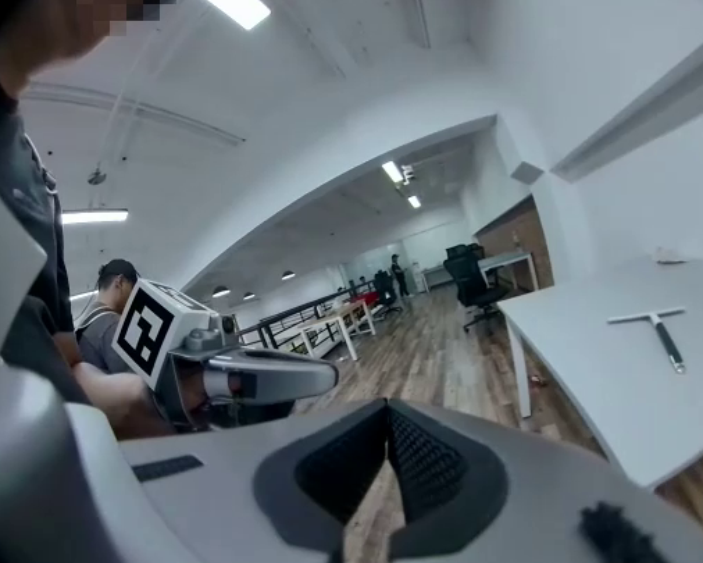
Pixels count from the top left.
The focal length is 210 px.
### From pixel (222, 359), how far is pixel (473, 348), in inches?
About 93.8 inches.

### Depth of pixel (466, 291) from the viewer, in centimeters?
About 234.4 centimeters.

